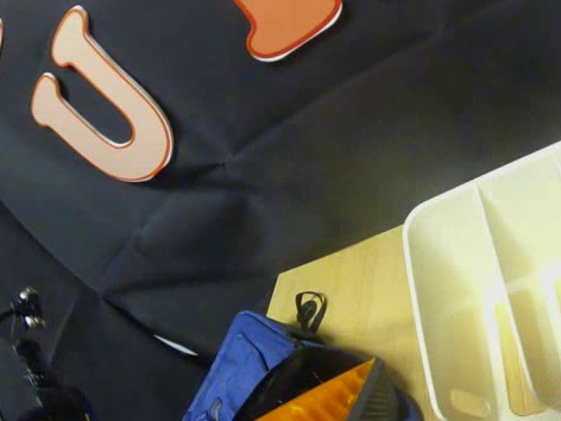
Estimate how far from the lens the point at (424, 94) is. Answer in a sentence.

Relative to the camera, the point at (424, 94) sits at a depth of 40.8 centimetres.

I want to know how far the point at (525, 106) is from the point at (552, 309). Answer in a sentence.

The distance separating the point at (525, 106) and the point at (552, 309) is roughly 29.0 centimetres.

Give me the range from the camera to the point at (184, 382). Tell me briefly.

The depth at the point at (184, 382) is 77.4 centimetres.

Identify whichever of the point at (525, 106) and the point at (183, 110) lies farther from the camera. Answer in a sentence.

Looking at the point at (525, 106) and the point at (183, 110), the one further back is the point at (183, 110).

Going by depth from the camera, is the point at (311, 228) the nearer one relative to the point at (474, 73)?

No

